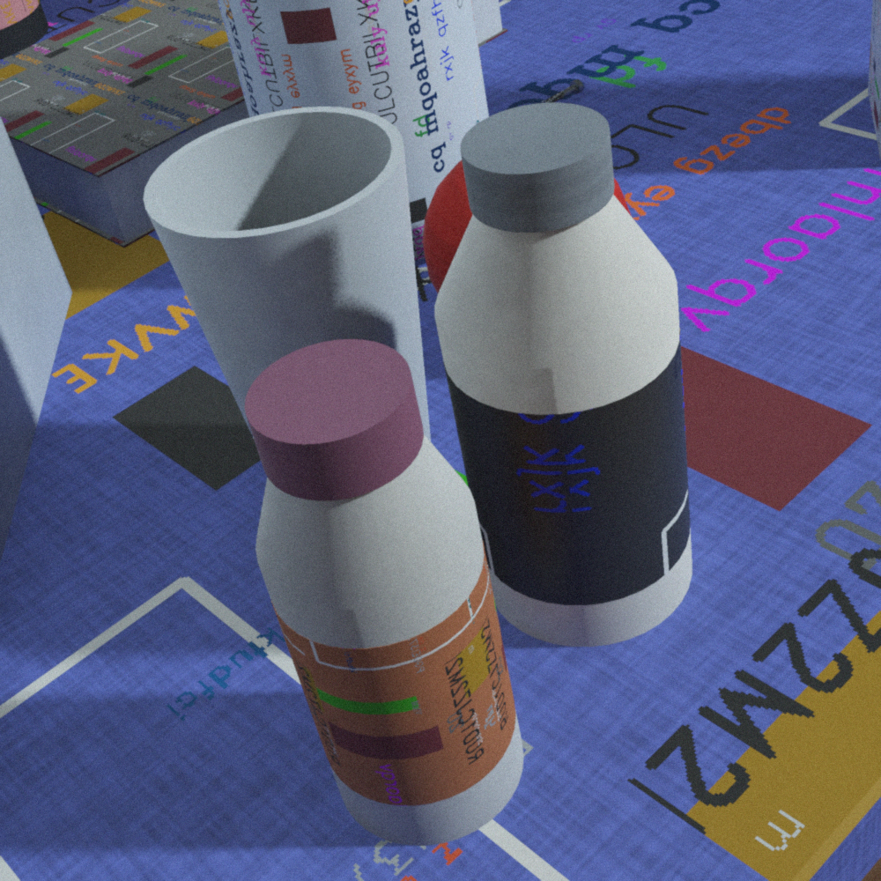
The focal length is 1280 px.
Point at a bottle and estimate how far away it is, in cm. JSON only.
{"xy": [383, 595], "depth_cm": 23.0}
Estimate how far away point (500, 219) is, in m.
0.254
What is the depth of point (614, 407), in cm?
26.8
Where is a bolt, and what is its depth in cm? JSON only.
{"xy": [573, 88], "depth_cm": 54.6}
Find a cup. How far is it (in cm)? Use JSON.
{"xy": [297, 262], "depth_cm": 29.5}
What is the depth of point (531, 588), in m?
0.306
